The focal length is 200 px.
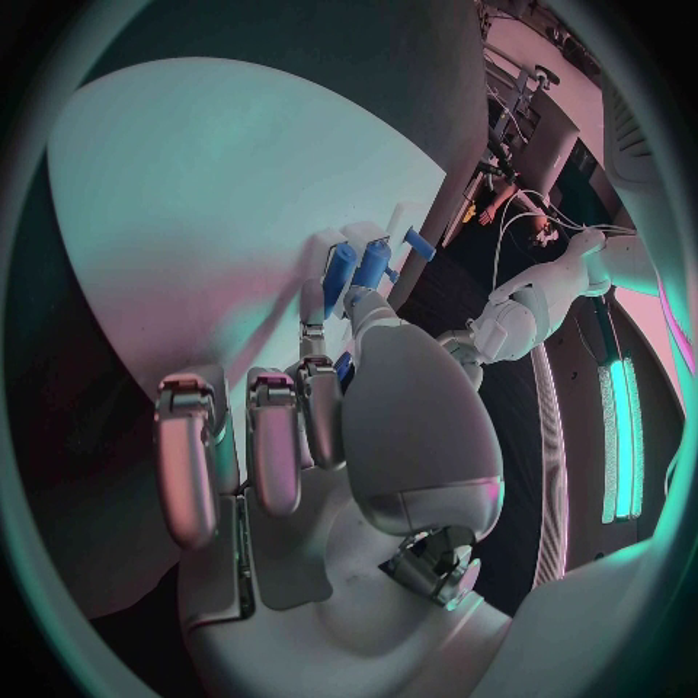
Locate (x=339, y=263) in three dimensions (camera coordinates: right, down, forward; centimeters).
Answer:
(-0.2, -3.9, 10.8)

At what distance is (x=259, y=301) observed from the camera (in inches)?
4.11

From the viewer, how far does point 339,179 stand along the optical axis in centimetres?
9.5

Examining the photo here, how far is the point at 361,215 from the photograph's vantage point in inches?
5.28

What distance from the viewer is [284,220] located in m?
0.085

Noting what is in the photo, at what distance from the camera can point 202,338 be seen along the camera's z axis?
82mm

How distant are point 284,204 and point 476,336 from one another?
35.8 cm

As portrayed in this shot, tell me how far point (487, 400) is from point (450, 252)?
1.478 m

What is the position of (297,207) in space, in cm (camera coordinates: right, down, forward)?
(-2.3, -5.6, 8.6)

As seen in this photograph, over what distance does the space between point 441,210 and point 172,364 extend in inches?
18.71

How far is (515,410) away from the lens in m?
1.351

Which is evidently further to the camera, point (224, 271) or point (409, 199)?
point (409, 199)

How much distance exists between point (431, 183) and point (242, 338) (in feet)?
0.863

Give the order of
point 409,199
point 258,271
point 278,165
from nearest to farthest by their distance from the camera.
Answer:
point 278,165 < point 258,271 < point 409,199

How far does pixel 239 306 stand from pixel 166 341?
0.128 ft

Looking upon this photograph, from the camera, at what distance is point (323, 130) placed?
67 millimetres

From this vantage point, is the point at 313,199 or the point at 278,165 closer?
the point at 278,165

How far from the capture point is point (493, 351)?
27.8cm

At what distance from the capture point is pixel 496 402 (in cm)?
131.7

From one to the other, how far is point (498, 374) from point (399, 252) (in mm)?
1905

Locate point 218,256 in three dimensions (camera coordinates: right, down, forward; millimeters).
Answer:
(-51, -30, 68)

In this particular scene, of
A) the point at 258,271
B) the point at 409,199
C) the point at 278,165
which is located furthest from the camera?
the point at 409,199
